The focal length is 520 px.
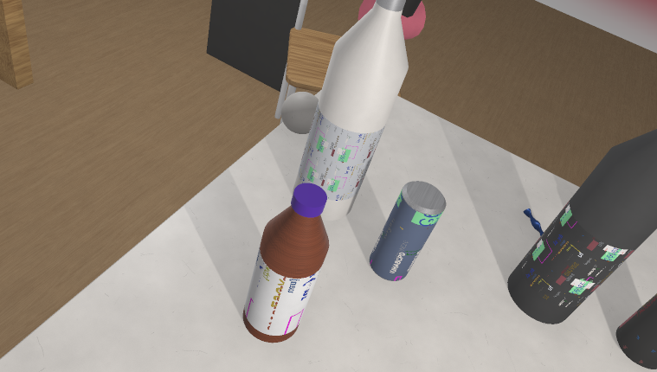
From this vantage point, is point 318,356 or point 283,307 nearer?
point 283,307

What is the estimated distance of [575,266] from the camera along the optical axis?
61.4 centimetres

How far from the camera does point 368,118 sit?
60.1cm

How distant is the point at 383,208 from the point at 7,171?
161.1cm

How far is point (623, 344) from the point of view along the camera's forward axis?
2.212ft

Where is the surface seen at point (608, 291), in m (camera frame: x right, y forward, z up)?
(0.401, 0.756, -0.152)

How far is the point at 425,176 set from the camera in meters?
0.842

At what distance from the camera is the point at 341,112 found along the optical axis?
0.601 metres

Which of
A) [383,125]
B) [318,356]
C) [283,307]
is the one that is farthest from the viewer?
[383,125]

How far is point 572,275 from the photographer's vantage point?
2.040 feet

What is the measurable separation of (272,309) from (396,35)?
313 millimetres

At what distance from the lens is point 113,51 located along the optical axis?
2.499 m

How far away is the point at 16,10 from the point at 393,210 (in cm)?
194.7

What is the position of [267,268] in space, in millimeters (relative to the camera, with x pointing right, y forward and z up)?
(-58, 493, -78)

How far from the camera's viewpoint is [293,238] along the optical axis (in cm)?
46.8

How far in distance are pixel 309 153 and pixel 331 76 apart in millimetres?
116

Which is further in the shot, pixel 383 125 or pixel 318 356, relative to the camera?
pixel 383 125

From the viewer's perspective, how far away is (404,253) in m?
0.627

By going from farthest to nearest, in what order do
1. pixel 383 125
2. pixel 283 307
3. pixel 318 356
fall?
pixel 383 125 > pixel 318 356 > pixel 283 307

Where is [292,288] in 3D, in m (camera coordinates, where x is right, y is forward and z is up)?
(-0.035, 0.500, -0.097)

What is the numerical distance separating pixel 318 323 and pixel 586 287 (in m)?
0.323

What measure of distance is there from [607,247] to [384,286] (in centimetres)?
25.7
